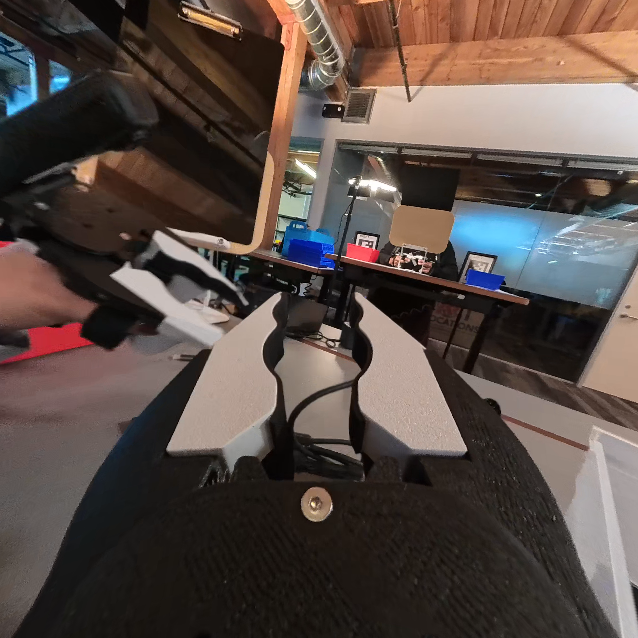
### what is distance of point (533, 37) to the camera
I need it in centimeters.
About 275.3 centimetres

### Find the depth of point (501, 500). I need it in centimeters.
About 5.4 centimetres

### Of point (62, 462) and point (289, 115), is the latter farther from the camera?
Yes

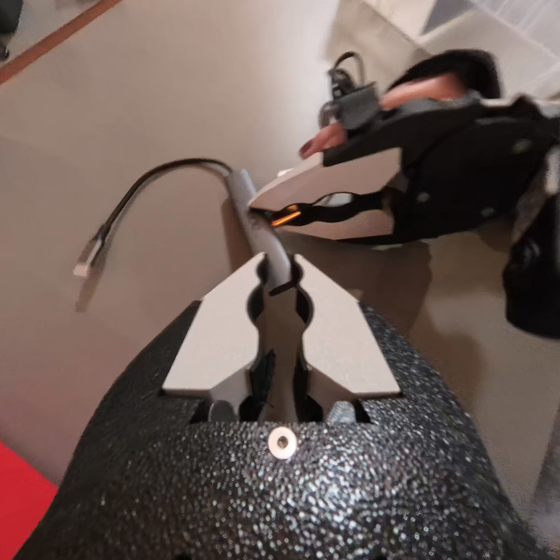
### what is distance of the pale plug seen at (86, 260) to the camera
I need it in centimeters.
About 18.6 centimetres

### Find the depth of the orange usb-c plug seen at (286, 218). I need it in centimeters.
About 17.0 centimetres

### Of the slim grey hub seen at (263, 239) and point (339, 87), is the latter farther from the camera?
Yes

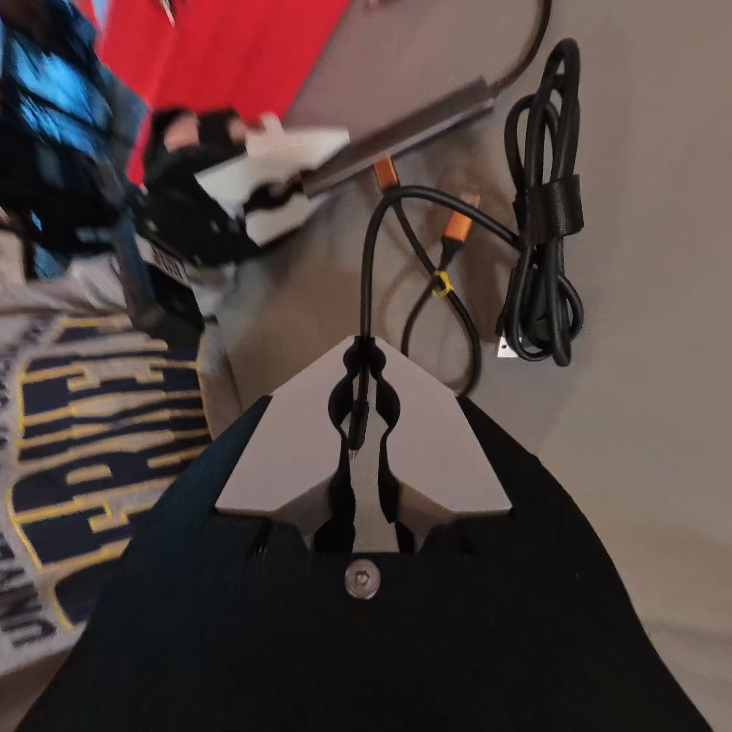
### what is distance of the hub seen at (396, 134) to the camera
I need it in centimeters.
About 18.3 centimetres

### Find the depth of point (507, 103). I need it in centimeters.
About 18.1 centimetres

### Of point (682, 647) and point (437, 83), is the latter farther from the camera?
Yes

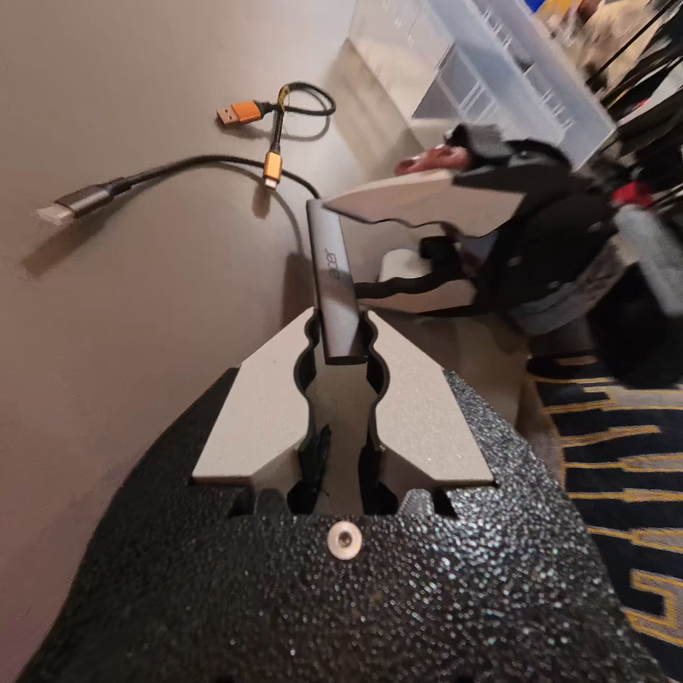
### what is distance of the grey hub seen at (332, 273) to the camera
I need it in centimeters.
About 16.0 centimetres

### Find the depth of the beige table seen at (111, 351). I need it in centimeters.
About 13.6 centimetres

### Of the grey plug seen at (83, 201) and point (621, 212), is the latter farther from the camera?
Yes

